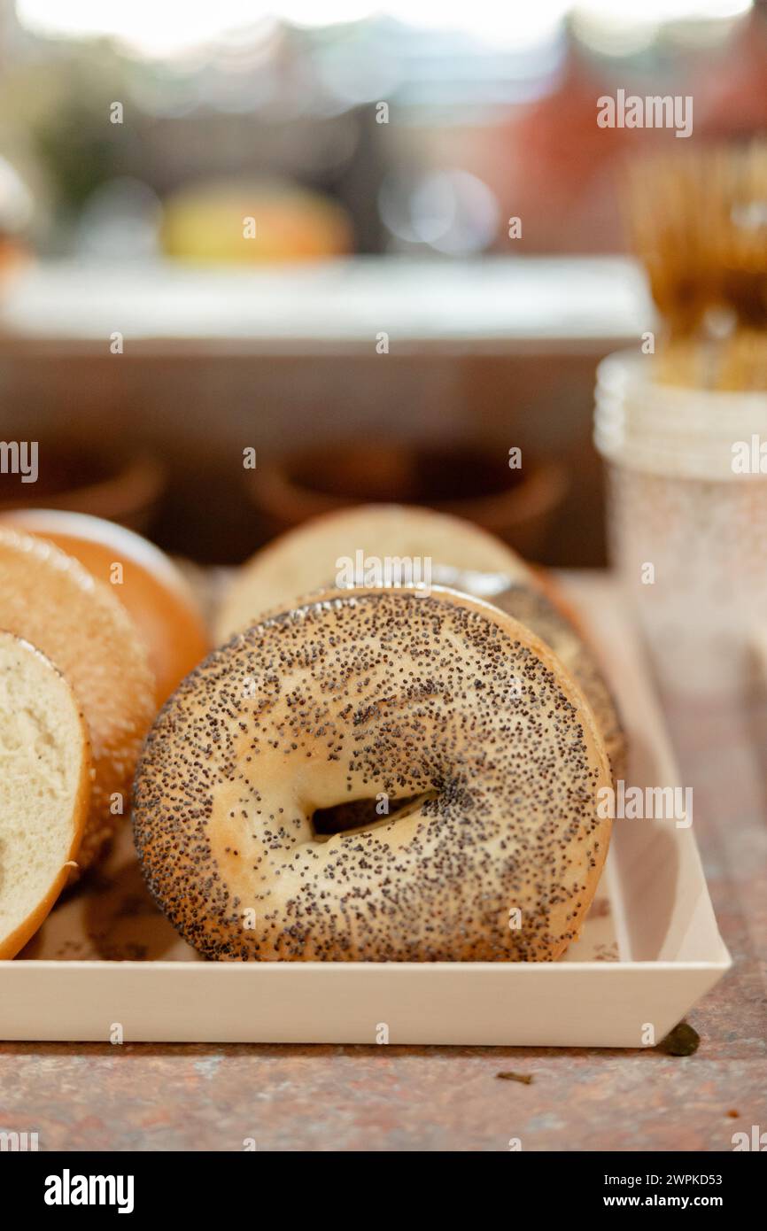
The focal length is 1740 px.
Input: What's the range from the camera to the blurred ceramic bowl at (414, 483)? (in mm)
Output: Roughly 691 mm.
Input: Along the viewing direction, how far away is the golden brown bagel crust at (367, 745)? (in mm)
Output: The golden brown bagel crust at (367, 745) sits about 424 mm away.
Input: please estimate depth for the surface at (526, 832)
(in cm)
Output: Its depth is about 41.0 cm.
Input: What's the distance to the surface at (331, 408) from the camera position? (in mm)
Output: 697 mm, roughly.
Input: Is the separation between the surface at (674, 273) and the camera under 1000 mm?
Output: Yes.
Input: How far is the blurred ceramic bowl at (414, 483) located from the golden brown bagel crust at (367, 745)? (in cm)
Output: Roughly 28.1 cm in a straight line.
